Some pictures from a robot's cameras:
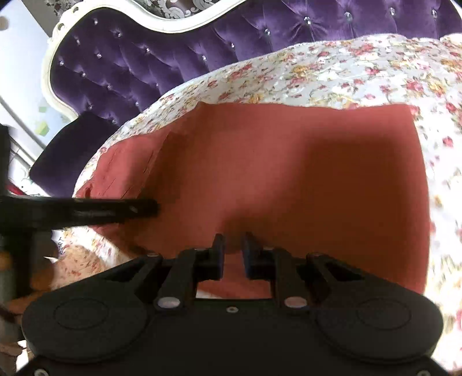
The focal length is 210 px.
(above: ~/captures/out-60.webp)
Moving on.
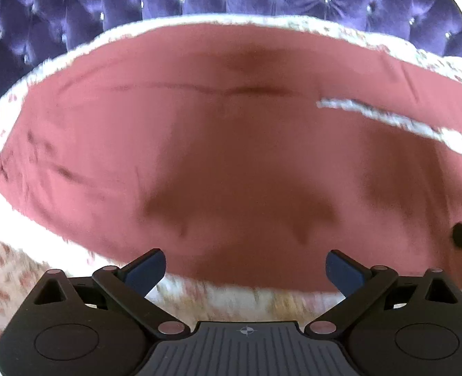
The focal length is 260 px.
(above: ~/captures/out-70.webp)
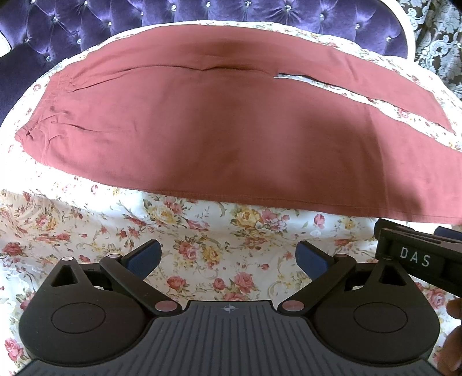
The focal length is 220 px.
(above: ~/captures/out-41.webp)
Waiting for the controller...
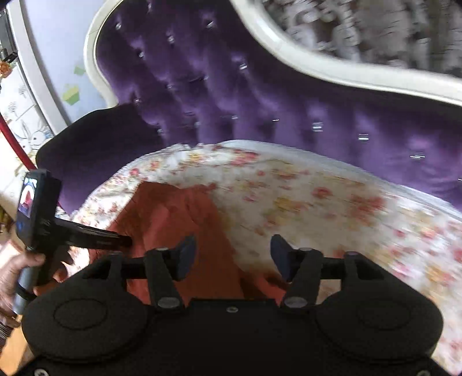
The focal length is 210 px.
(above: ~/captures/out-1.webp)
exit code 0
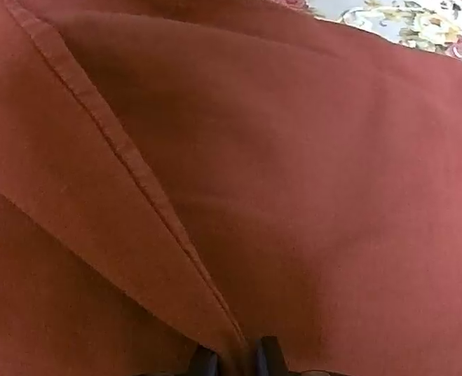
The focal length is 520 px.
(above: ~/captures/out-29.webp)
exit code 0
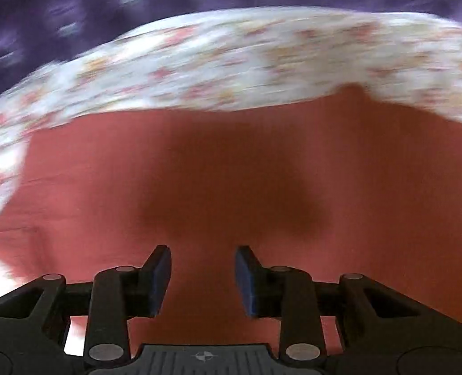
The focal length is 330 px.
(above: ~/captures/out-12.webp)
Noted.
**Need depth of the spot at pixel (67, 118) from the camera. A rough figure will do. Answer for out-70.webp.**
about 26 cm

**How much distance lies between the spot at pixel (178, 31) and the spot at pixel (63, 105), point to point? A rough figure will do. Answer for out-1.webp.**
about 47 cm

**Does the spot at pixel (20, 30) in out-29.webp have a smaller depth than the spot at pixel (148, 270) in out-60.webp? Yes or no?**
no

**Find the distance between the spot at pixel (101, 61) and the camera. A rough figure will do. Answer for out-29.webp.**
about 19 cm

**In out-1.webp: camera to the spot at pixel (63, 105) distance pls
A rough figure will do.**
about 51 cm

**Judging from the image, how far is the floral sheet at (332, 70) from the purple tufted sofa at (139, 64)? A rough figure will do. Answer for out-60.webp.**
about 57 cm

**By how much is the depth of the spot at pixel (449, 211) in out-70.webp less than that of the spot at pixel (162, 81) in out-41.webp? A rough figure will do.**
8 cm

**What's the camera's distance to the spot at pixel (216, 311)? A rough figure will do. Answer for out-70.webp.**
about 19 cm

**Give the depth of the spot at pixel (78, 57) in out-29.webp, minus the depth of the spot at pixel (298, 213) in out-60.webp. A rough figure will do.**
4 cm

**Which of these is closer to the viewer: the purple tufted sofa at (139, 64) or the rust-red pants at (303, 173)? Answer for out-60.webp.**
the rust-red pants

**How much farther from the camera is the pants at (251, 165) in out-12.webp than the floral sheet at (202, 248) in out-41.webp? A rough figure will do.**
5 cm

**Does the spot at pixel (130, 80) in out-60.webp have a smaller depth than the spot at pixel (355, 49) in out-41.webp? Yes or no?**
no

